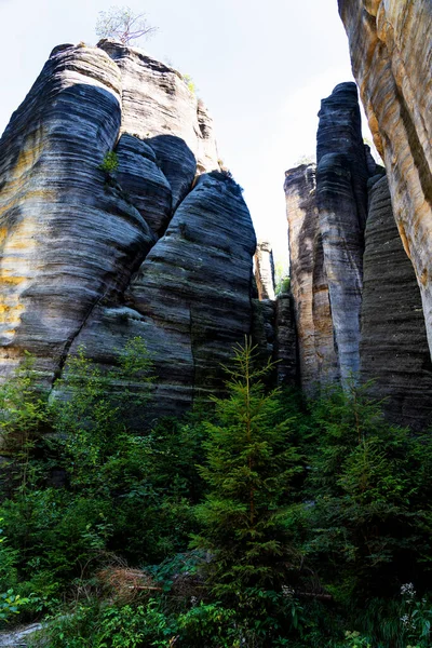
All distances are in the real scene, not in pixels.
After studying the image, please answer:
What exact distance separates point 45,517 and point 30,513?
0.23 m

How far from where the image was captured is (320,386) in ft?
53.7

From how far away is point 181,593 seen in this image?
16.3 ft

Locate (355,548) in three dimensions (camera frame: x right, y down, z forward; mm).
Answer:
(1711, 2742, 5066)

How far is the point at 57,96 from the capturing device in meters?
12.5

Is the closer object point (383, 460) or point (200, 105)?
point (383, 460)

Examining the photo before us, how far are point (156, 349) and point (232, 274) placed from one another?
419 cm

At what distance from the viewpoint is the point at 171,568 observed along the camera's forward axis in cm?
564

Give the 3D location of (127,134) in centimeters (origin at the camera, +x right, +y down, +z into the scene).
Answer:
(-318, -685, 1497)

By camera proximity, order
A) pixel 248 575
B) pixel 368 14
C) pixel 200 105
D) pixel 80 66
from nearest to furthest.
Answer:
1. pixel 248 575
2. pixel 368 14
3. pixel 80 66
4. pixel 200 105

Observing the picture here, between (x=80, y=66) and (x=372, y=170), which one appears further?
(x=372, y=170)

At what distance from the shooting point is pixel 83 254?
1092 centimetres

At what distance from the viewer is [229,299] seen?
13.6m

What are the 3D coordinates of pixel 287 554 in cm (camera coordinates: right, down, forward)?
(80, 257, 461)

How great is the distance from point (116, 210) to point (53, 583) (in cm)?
961

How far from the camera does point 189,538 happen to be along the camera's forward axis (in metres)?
7.12

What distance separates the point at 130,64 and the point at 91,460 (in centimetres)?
1682

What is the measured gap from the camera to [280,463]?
5043 millimetres

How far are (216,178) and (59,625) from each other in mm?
14860

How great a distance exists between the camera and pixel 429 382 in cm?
924

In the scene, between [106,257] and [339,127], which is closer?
[106,257]

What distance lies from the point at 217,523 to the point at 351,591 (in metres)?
2.18

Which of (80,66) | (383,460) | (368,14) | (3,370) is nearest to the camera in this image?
(383,460)
